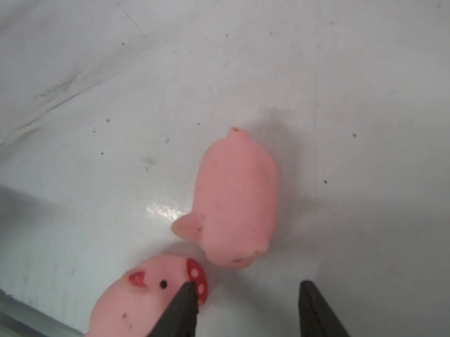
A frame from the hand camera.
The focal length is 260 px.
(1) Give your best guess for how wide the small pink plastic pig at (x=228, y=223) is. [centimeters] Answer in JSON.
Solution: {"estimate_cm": 3.1}
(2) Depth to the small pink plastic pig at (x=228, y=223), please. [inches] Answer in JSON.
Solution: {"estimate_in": 3.3}
